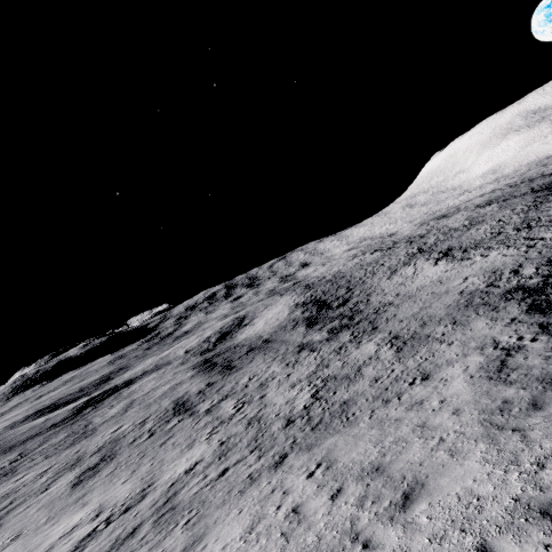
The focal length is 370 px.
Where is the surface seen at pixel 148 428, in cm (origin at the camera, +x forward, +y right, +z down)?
(2900, -997, 1167)

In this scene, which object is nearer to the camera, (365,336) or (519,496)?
(519,496)

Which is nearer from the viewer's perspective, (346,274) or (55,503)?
(55,503)

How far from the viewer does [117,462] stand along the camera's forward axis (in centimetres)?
2365

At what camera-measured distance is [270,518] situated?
923 centimetres

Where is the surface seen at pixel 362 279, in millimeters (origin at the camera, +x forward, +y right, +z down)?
(58132, 13427, 396)

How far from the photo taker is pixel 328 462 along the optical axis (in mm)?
11058

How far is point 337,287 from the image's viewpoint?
197ft

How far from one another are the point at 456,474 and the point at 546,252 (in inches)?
1241

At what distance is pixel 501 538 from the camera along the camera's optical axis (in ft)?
17.6

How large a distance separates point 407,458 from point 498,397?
341 centimetres

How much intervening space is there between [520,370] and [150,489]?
1505cm

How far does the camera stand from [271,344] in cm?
4255

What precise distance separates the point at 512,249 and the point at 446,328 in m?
21.4

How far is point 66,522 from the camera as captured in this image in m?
17.2

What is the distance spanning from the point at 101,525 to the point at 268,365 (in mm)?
18797

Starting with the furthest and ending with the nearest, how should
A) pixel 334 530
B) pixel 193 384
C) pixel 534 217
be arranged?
pixel 534 217 → pixel 193 384 → pixel 334 530

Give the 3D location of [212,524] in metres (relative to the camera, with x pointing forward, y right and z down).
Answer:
(10.56, -1.78, 6.72)

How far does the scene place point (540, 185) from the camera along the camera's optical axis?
68.3 metres

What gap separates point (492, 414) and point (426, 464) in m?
2.43

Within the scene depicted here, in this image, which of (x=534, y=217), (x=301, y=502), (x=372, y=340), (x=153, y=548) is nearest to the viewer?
(x=301, y=502)

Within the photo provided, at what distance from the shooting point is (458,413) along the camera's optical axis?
1046cm
